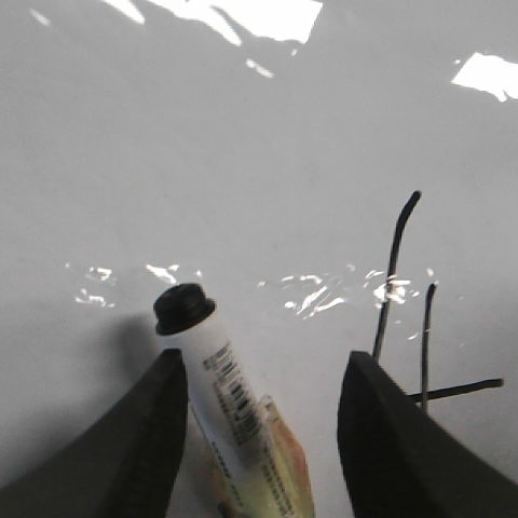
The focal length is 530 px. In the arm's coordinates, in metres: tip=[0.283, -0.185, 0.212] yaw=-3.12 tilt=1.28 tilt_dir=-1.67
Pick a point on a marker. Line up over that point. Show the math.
Marker: at (208, 357)
Spot straight below the gripper: (227, 442)
Offset right in the picture ≈ -0.011 m
Offset up in the picture ≈ 0.012 m
Picture right, in the arm's axes = (cos(yaw), sin(yaw)) = (cos(-3.12), sin(-3.12)) = (-1.000, -0.022)
Picture up, in the arm's axes = (-sin(yaw), cos(yaw)) = (0.022, -1.000)
Move = offset right × picture right + offset up × picture up = -0.011 × (-1.000, -0.022) + 0.012 × (0.022, -1.000) = (0.011, -0.012) m
Target = tip + move = (0.283, -0.185) + (0.011, -0.012) = (0.294, -0.197) m
Distance to move = √(0.011² + (-0.012)²) = 0.016 m
Lined up before moving (within 0.02 m)? 0.016 < 0.02, so yes
